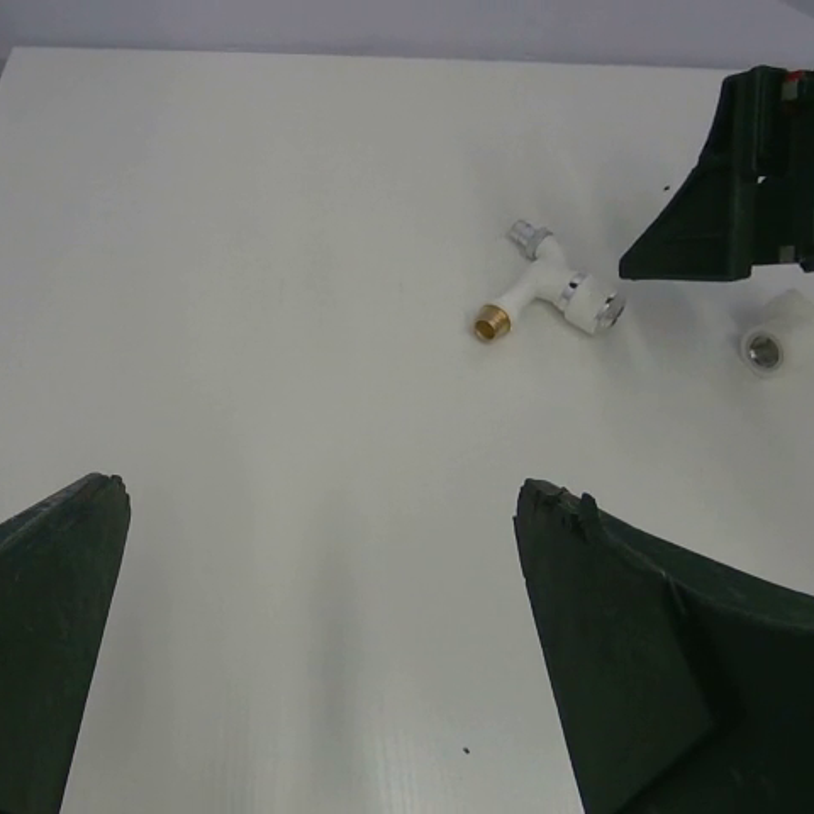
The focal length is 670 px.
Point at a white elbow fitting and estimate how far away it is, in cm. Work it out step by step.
Position in the image: (589, 304)
Edge pixels: (514, 285), (614, 323)
Span in pixels = sqrt((614 - 514)^2 + (323 - 285)^2) = 107 px
Real span: about 7.1 cm
Distance from the camera = focal length * real span / span in pixels = 670 * 7.1 / 107 = 44.5 cm
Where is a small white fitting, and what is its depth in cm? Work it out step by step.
Position in the image: (787, 338)
Edge pixels: (762, 318), (806, 362)
Span in pixels = sqrt((806 - 762)^2 + (362 - 318)^2) = 62 px
Real span: about 3.9 cm
Distance from the camera = focal length * real span / span in pixels = 670 * 3.9 / 62 = 42.1 cm
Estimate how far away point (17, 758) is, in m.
0.097
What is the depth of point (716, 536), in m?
0.391
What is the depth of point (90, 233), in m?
0.490
